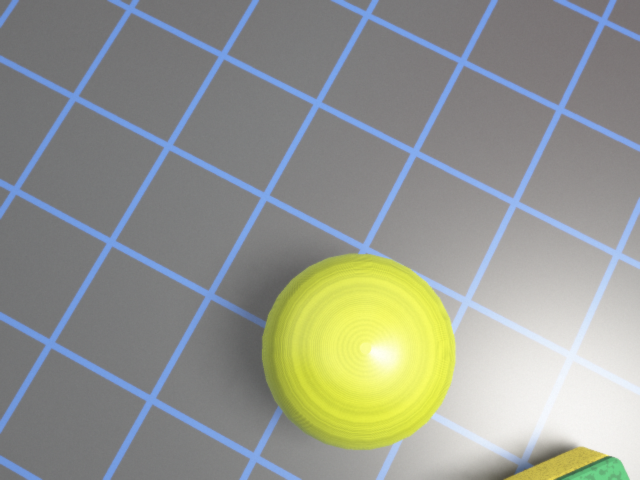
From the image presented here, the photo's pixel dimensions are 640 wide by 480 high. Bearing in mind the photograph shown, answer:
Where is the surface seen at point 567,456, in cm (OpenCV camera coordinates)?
(10.0, 8.8, 26.0)

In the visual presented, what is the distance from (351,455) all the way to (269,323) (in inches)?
3.06

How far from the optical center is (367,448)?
0.737 ft

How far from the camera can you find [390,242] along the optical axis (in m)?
0.284

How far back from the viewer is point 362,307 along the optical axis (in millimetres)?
209

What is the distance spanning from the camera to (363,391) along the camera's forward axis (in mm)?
205

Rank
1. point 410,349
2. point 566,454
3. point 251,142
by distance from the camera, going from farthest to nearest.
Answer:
point 251,142
point 566,454
point 410,349

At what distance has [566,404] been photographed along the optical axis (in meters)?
0.272

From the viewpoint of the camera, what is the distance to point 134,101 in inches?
11.59

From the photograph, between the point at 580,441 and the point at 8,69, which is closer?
the point at 580,441

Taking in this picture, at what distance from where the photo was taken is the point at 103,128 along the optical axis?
0.292 metres

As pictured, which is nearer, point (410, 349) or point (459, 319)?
point (410, 349)

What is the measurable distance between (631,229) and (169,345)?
0.210 metres

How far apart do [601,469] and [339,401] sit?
10.7 centimetres

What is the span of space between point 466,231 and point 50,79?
0.202 metres

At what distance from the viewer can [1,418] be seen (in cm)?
26.9

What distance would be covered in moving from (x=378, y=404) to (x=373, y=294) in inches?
1.39

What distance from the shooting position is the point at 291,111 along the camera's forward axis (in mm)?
294

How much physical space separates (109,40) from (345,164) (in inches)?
4.93

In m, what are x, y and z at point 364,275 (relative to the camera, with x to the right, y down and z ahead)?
(0.015, 0.012, 0.218)

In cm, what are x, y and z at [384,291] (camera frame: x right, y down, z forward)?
(2.2, 1.7, 21.4)

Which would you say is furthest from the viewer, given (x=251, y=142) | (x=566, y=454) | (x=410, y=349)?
(x=251, y=142)

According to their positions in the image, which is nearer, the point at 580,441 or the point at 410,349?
the point at 410,349
